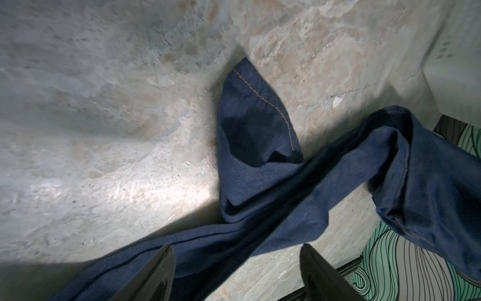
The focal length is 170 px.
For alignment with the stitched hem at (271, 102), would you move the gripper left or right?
right
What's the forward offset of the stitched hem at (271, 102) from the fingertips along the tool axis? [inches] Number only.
4.2
